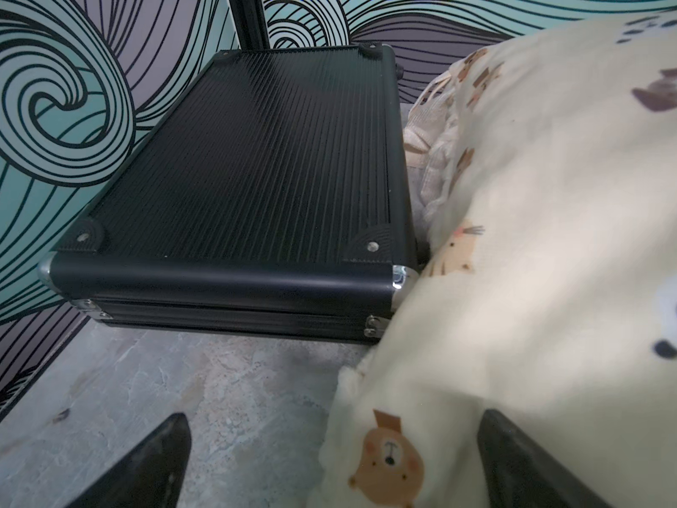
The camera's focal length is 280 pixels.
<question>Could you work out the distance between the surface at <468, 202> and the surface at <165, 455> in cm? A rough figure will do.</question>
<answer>About 14 cm apart.</answer>
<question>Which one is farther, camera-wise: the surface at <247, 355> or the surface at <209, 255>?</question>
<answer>The farther one is the surface at <247, 355>.</answer>
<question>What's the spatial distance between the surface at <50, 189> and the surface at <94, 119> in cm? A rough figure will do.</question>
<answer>They're about 7 cm apart.</answer>
